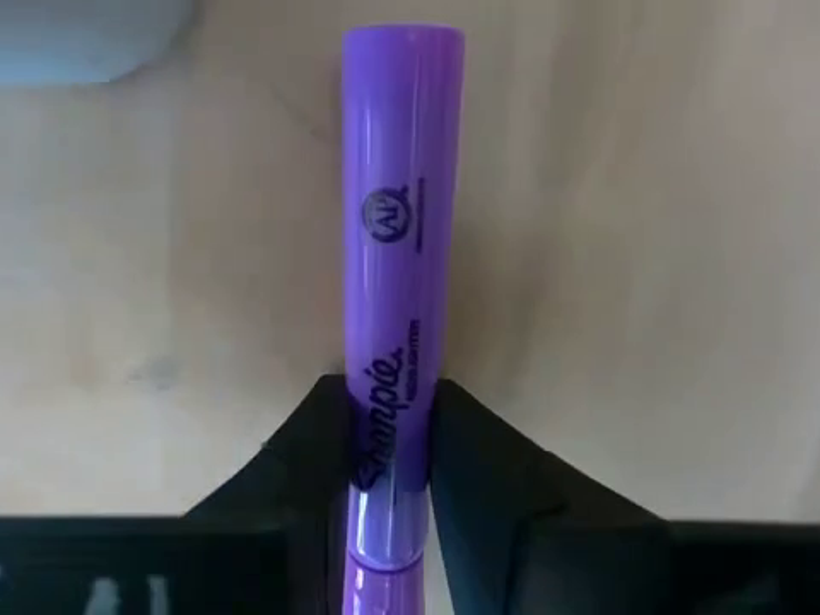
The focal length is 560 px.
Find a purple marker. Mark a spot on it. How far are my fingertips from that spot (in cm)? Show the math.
Where the fingertips would meet: at (396, 409), depth ≈ 11.0 cm
Purple marker: at (404, 58), depth ≈ 6.9 cm
Forward = object depth - fingertip depth = 6.9 - 11.0 = -4.1 cm
Right of the fingertips ≈ -0.3 cm
Down from the fingertips ≈ -5.1 cm
Straight-line distance = sqrt(forward^2 + right^2 + down^2) = sqrt((-4.1)^2 + (-0.3)^2 + (-5.1)^2) = 6.6 cm
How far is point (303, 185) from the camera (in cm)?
9.3
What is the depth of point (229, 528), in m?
0.034
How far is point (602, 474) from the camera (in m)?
0.108
